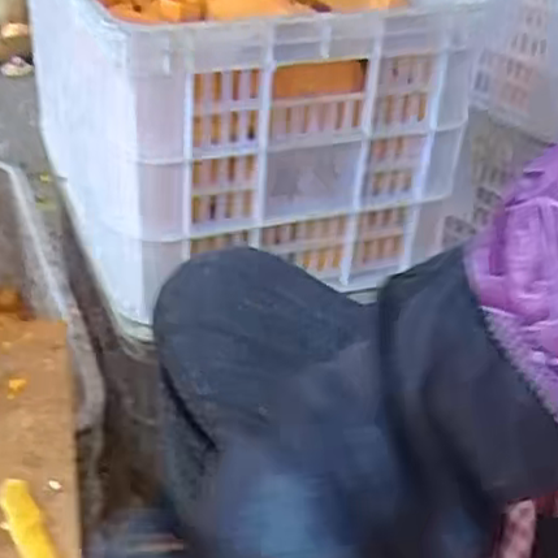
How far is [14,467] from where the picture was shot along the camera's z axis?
60.7 cm

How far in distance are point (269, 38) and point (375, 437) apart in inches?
16.71

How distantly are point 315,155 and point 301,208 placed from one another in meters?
0.05

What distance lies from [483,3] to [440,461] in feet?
3.04

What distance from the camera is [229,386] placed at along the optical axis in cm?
51.4

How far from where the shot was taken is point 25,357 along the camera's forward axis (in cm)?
70.3

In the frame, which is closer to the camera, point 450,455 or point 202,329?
point 450,455

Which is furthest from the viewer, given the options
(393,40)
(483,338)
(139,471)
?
(139,471)

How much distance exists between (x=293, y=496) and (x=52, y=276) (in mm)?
594

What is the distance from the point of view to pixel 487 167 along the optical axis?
1.31 m

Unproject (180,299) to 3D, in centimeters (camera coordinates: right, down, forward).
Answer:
(-6.2, 1.3, 52.7)

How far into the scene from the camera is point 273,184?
29.02 inches

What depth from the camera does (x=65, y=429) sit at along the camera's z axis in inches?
25.70

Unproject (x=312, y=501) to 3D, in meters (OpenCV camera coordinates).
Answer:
(0.012, 0.082, 0.317)

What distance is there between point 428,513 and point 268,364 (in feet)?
0.64

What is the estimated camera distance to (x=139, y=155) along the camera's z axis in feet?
2.22

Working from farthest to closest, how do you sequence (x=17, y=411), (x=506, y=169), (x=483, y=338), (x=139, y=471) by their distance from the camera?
(x=506, y=169) > (x=139, y=471) > (x=17, y=411) > (x=483, y=338)

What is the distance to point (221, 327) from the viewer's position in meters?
0.51

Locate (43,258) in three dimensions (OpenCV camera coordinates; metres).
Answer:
(-0.244, -0.021, 0.866)

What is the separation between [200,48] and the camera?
25.28 inches

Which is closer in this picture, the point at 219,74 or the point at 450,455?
the point at 450,455

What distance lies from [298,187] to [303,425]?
0.44 m

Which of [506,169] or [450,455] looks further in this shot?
[506,169]
